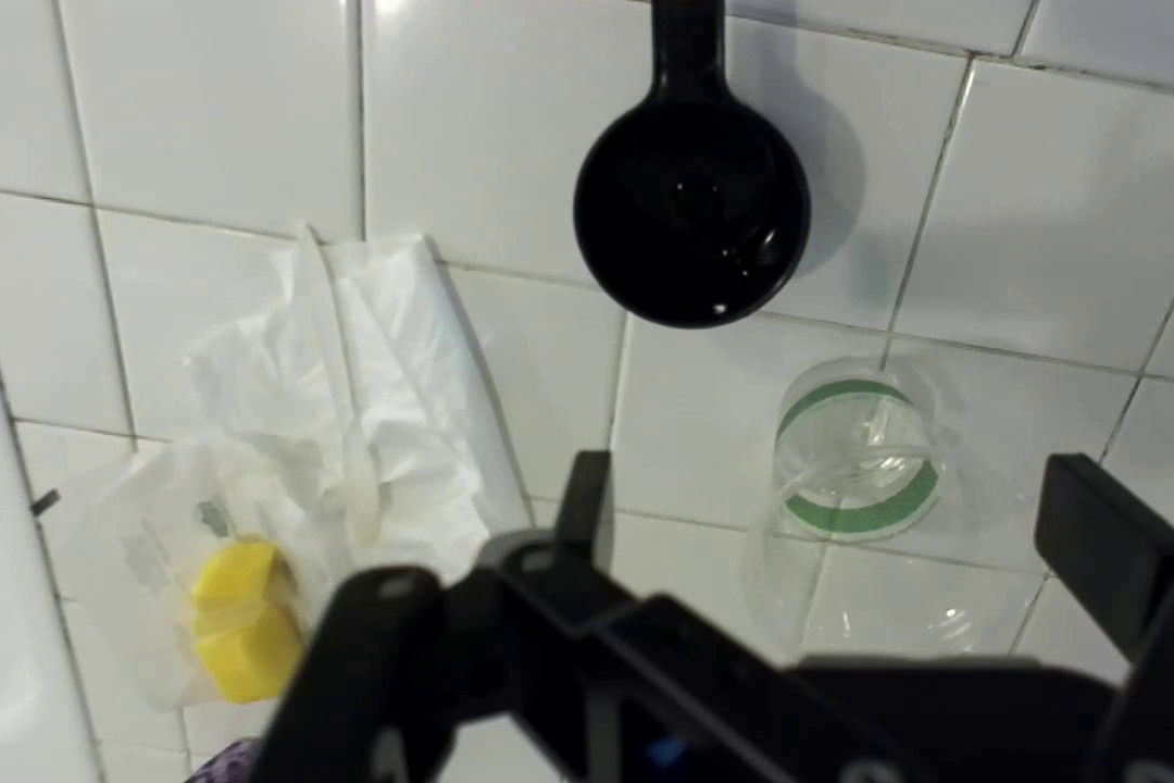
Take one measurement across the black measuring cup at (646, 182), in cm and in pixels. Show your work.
Physical span ≈ 7.0 cm
Edges: (573, 218), (772, 123)
Span in pixels = √((772 - 573)² + (218 - 123)²) = 221 px
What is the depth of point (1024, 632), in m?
0.415
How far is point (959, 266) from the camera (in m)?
0.327
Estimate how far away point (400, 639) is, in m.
0.096
